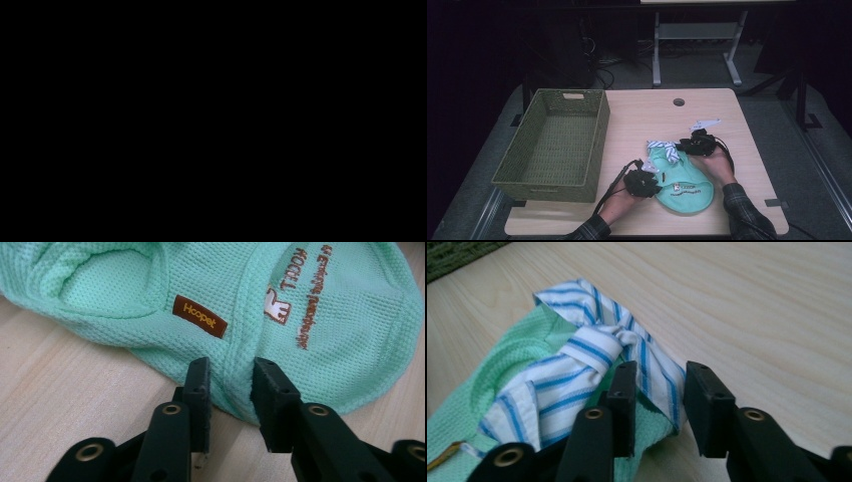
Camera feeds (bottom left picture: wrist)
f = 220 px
At what distance from the camera does pixel <235, 312> appear? Give it in inches.
Close to 4.1 in.
At what distance from the camera does pixel <131, 354> appear? Give it in inches.
Close to 4.6 in.
At what distance from the camera does pixel <360, 405> appear? Give it in inches.
Close to 4.3 in.
At what distance from the camera does the garment near <322, 302> appear? Give it in inches.
Close to 5.1 in.
At what distance from the camera does pixel <194, 270> appear? Give it in inches.
Close to 4.5 in.
At what distance from the camera does pixel <125, 309> appear? Give it in inches.
Close to 4.1 in.
